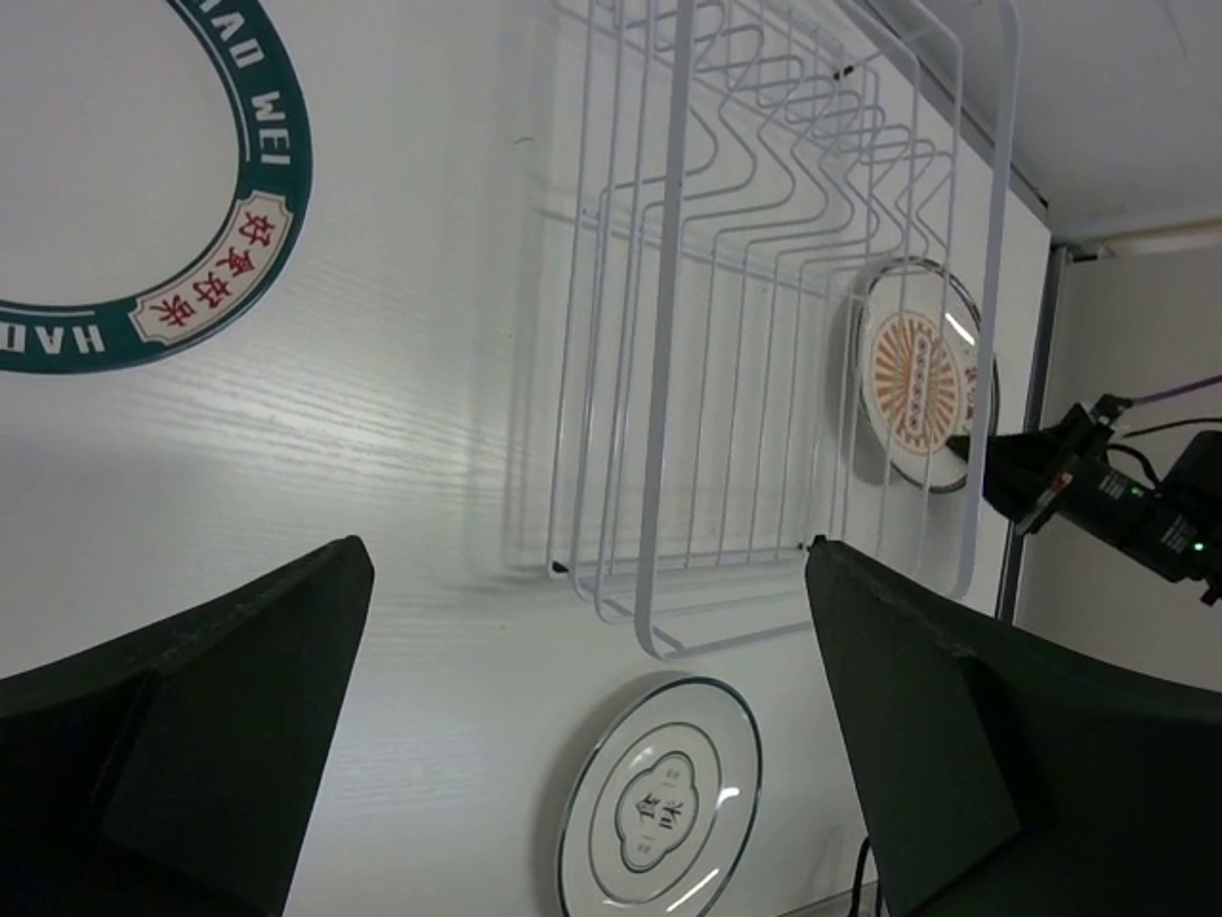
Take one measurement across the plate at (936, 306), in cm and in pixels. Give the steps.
Physical span ≈ 19.8 cm
Edges: (911, 481), (916, 258)
Span in the image = √((916 − 911)² + (481 − 258)²) = 223 px
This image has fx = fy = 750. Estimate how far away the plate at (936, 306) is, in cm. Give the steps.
Distance from the camera = focal length × physical span ÷ span in the image = 750 × 19.8 ÷ 223 = 66.6 cm
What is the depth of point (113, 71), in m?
0.272
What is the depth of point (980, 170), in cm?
73.0
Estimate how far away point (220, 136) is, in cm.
29.5
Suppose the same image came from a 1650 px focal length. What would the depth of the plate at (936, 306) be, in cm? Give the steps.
Distance from the camera = focal length × physical span ÷ span in the image = 1650 × 19.8 ÷ 223 = 146.5 cm
